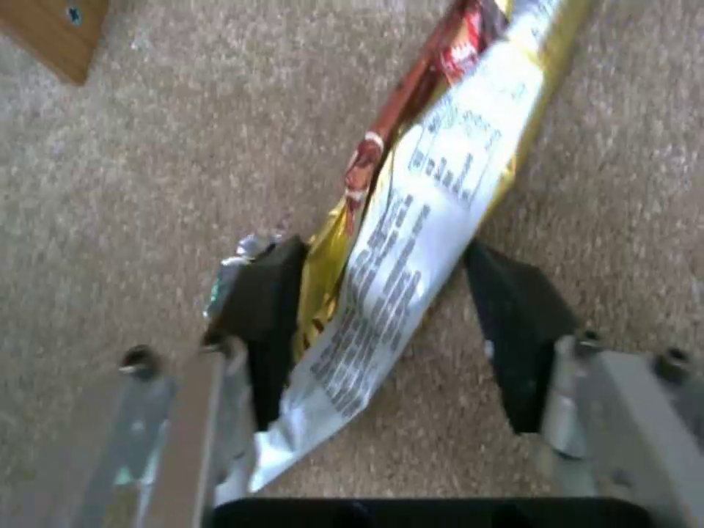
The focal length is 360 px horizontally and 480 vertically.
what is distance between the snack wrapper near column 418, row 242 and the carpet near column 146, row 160 13.0 centimeters
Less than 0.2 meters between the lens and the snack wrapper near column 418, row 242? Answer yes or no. Yes
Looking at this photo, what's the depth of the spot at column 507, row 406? 9.5 centimeters
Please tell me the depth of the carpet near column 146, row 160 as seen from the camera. 16.4 centimeters
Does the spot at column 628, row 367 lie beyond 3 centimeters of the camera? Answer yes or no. Yes
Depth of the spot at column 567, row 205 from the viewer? 13.0 centimeters
